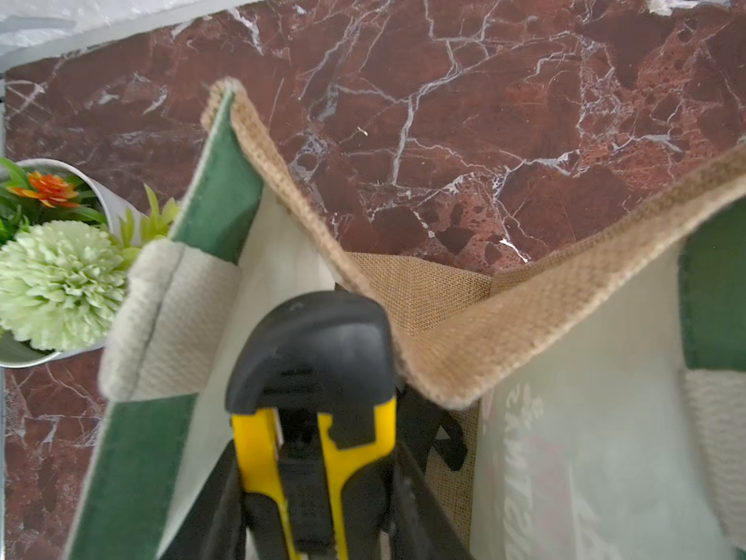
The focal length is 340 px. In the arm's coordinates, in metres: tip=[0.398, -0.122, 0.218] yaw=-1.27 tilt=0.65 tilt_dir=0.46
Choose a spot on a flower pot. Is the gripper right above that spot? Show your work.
Flower pot: pixel (11, 354)
Going straight down, the gripper lands at: (326, 458)
Offset right in the picture ≈ -0.225 m
Offset up in the picture ≈ 0.020 m
Picture right, in the arm's axes = (cos(yaw), sin(yaw)) = (cos(-1.27), sin(-1.27)) = (0.296, -0.955)
Picture up, in the arm's axes = (-sin(yaw), cos(yaw)) = (0.955, 0.296)
Move = offset right × picture right + offset up × picture up = -0.225 × (0.296, -0.955) + 0.020 × (0.955, 0.296) = (-0.047, 0.221) m
Goal = tip + move = (0.398, -0.122) + (-0.047, 0.221) = (0.351, 0.099) m
Distance to move = √((-0.047)² + 0.221²) = 0.226 m
Lined up (within 0.02 m)? 0.226 ≥ 0.02, so no
